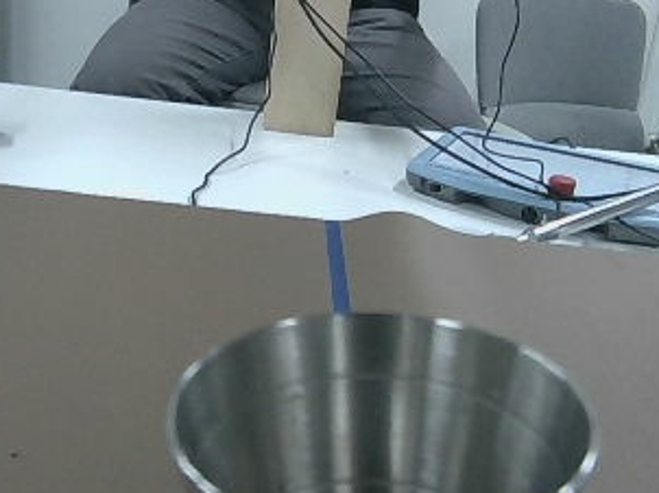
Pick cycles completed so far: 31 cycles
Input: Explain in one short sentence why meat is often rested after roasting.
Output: Resting lets the juices redistribute so the meat stays moist when it is cut.
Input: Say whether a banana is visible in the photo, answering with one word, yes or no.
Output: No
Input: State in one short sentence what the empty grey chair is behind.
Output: The empty grey chair is behind the table.
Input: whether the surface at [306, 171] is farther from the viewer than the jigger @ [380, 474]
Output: Yes
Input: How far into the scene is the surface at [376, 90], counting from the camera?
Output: 152.1 centimeters
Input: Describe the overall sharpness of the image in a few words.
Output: Slightly soft and grainy
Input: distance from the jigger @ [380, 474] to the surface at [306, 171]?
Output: 95.7 centimeters
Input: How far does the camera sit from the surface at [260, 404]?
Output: 21.7 centimeters
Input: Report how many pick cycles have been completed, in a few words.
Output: 31 cycles
